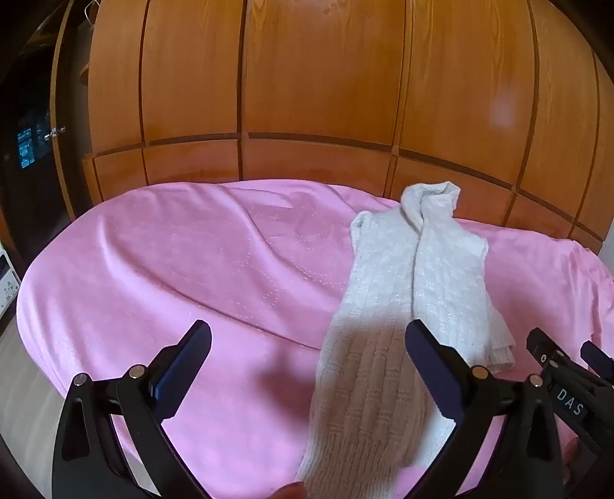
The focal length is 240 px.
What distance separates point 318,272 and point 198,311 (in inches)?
6.98

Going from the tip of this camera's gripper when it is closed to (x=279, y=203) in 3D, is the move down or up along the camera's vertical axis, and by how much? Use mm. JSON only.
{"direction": "up", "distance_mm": 151}

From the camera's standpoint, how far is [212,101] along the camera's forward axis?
51.2 centimetres

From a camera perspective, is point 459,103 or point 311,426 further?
point 459,103

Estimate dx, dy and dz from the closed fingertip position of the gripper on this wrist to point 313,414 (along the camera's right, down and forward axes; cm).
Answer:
(0.7, 10.7, 4.7)

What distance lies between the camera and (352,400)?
17.7cm

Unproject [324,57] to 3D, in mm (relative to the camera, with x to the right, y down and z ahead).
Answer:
(43, -471, 406)

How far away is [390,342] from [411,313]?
2.14 inches

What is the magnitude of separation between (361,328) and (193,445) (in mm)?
212

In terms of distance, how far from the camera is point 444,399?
0.207ft

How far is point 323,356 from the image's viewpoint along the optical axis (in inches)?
8.70

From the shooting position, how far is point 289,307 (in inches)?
11.51

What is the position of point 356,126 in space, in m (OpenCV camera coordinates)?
(0.121, -0.313, 0.496)

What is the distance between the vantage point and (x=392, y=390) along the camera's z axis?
6.66 inches

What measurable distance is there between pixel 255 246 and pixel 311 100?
0.39 m

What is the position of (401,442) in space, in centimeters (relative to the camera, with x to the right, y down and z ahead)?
(7.4, 14.3, 12.8)

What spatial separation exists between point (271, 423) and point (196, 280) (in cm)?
22.1

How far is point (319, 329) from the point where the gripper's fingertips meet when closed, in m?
0.15

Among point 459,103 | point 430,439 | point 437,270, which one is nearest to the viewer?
point 430,439

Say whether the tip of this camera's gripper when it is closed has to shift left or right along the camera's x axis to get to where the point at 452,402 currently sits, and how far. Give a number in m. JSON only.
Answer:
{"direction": "right", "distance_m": 0.051}

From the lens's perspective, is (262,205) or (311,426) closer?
(311,426)

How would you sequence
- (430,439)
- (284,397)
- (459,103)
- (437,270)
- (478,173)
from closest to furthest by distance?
(430,439) < (284,397) < (437,270) < (459,103) < (478,173)

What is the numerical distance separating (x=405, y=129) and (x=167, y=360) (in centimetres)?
60.0

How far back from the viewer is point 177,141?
0.59 metres

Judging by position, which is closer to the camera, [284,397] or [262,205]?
[284,397]

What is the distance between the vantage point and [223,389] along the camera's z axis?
19.7 cm

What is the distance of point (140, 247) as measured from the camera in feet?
1.18
